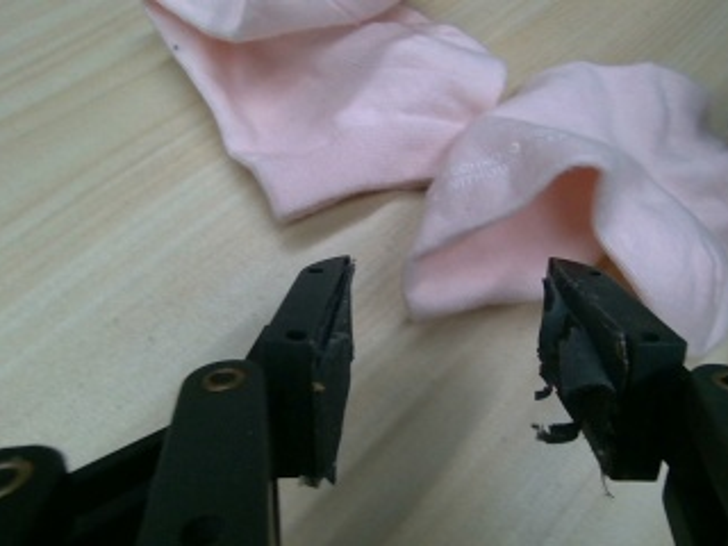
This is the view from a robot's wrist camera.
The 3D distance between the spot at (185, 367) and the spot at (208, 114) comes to 77 mm.
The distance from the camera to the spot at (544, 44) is 172 mm.
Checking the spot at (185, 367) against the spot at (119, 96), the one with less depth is the spot at (185, 367).
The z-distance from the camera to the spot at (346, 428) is 118 mm.
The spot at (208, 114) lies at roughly 153 mm from the camera.
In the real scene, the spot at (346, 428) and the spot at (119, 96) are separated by 119 mm, point to point.
